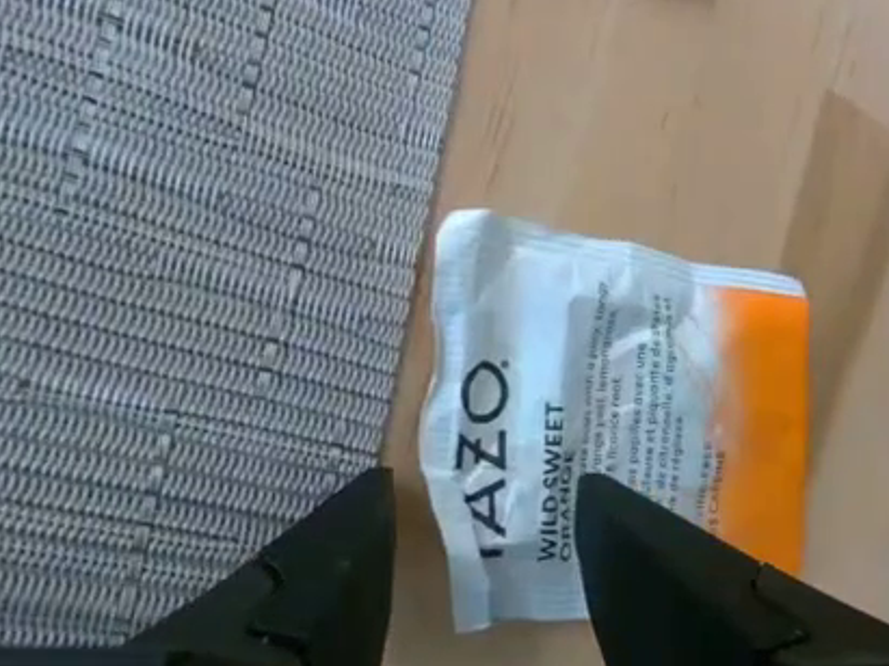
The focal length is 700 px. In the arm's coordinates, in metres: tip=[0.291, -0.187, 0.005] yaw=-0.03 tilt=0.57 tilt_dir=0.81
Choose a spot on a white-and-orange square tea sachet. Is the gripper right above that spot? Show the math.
White-and-orange square tea sachet: at (613, 444)
Spot straight below the gripper: (489, 508)
Offset right in the picture ≈ 0.024 m
Offset up in the picture ≈ 0.010 m
Picture right, in the arm's axes = (cos(yaw), sin(yaw)) = (cos(-0.03), sin(-0.03)) = (1.000, -0.030)
Picture up, in the arm's axes = (-sin(yaw), cos(yaw)) = (0.030, 1.000)
Move = offset right × picture right + offset up × picture up = 0.024 × (1.000, -0.030) + 0.010 × (0.030, 1.000) = (0.024, 0.009) m
New position = tip + move = (0.291, -0.187) + (0.024, 0.009) = (0.315, -0.178) m
Length of the move = √(0.024² + 0.009²) = 0.026 m
Lined up (within 0.02 m)? 0.026 ≥ 0.02, so no
